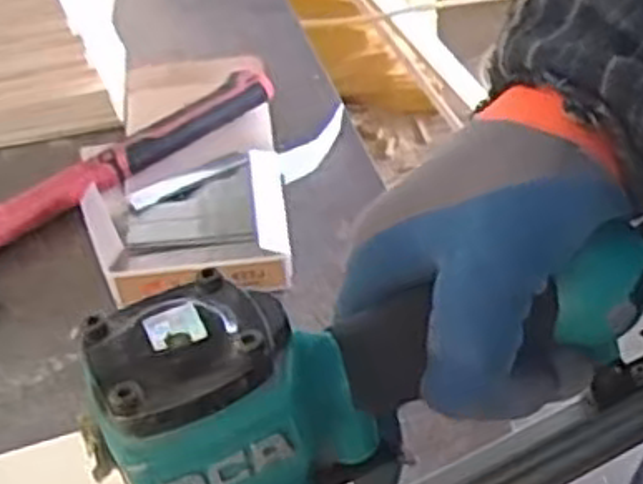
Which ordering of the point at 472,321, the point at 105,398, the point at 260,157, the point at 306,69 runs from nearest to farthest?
the point at 105,398, the point at 472,321, the point at 260,157, the point at 306,69

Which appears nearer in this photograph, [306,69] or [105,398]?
[105,398]

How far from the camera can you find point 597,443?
390 mm

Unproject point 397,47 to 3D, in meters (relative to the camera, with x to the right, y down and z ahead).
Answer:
(0.150, -0.374, 1.884)

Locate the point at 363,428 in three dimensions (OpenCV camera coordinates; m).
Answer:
(0.014, 0.063, 0.329)

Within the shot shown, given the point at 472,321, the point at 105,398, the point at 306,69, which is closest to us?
the point at 105,398

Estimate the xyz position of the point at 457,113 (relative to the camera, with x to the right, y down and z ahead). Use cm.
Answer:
(28.4, -26.4, 200.2)

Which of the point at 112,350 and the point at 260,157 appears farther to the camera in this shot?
the point at 260,157

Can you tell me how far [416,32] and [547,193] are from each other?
1597mm

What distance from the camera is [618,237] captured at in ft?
1.090

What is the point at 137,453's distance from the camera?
0.909 feet

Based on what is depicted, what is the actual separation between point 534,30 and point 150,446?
0.611 feet

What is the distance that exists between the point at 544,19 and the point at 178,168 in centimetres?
51.4

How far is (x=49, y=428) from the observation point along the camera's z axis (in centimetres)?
65.8

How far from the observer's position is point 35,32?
0.804m

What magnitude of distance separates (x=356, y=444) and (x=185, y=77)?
60.4 cm

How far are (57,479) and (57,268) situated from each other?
30.4cm

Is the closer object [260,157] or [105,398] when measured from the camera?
[105,398]

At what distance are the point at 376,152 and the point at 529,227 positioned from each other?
5.476 feet

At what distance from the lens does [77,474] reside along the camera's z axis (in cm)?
46.8

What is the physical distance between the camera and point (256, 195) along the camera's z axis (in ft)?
2.525

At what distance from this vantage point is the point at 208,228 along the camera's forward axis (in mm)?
727

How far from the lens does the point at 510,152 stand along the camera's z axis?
1.024 ft
